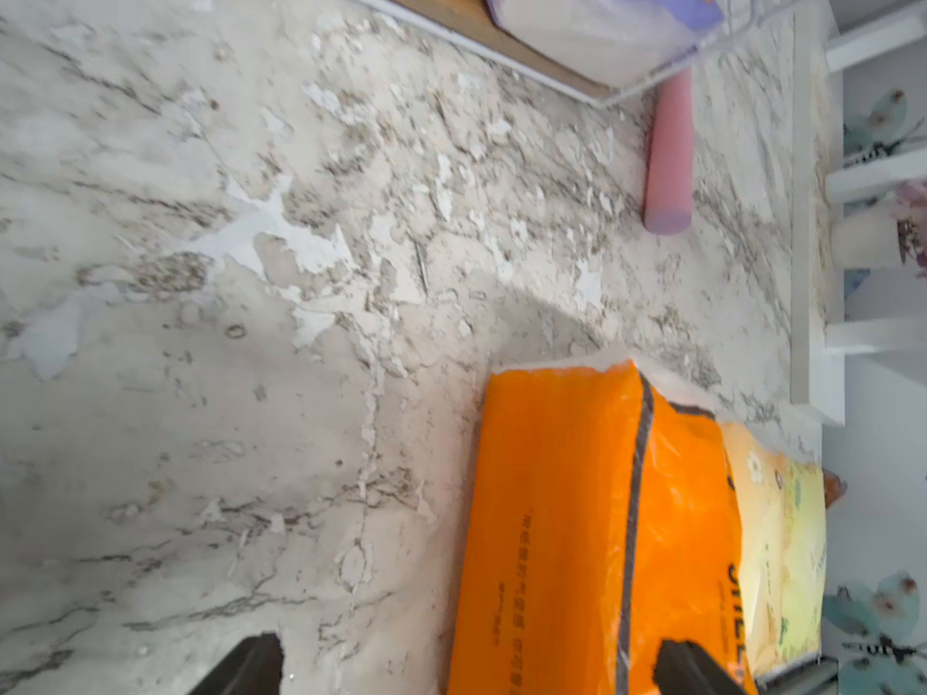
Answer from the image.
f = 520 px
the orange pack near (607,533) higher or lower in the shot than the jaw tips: higher
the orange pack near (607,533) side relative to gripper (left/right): right
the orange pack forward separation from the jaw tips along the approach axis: 1.8 inches
